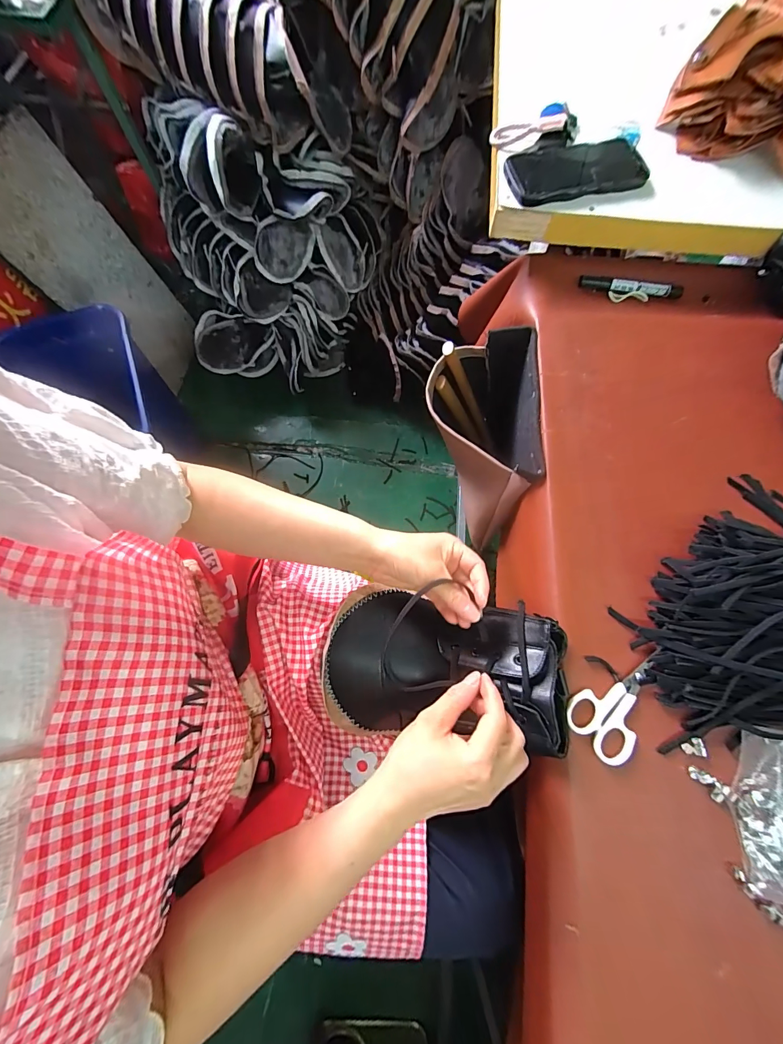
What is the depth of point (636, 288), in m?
0.508
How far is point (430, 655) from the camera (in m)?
0.343
